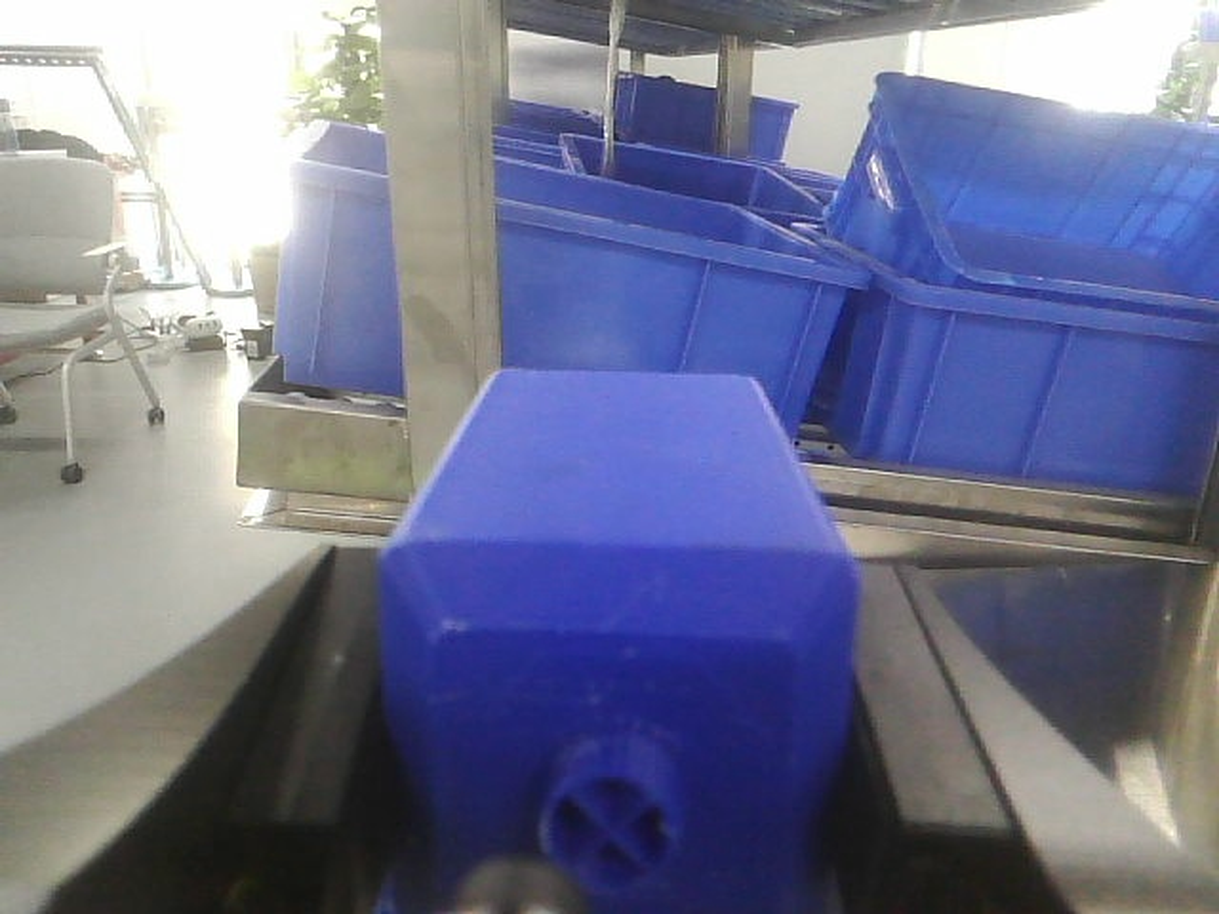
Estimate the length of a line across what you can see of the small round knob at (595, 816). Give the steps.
Real size: about 1.2 cm
Opposite edges: (540, 822), (678, 808)
Size in pixels = sqrt((678 - 540)^2 + (822 - 808)^2) = 139 px
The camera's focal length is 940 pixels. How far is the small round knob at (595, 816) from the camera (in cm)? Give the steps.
Depth = focal length * real size / size in pixels = 940 * 1.2 / 139 = 8.1 cm
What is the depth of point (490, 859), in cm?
8.5
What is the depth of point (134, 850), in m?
0.06
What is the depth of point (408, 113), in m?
0.54
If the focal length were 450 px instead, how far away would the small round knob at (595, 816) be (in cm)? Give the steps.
Depth = focal length * real size / size in pixels = 450 * 1.2 / 139 = 3.9 cm
